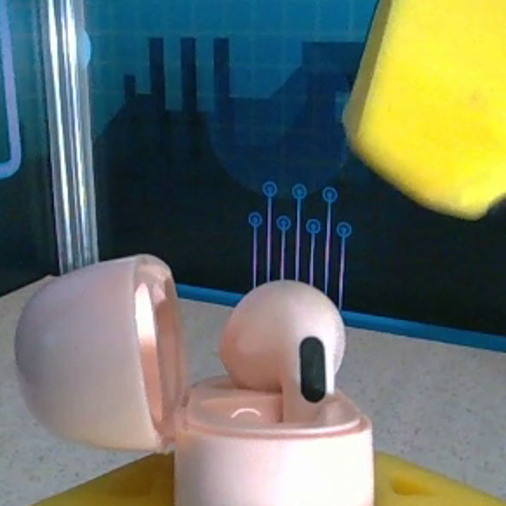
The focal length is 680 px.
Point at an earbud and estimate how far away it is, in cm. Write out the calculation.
Location: (284, 332)
Opposite edges: (256, 388), (326, 298)
Size in the image = √((326 − 256)² + (388 − 298)²) = 114 px
Physical size ≈ 1.4 cm
Distance from the camera = focal length × physical size / size in the image = 680 × 1.4 / 114 = 8.4 cm
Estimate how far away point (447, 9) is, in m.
0.12
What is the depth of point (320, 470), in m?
0.06
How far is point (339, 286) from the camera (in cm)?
78.7
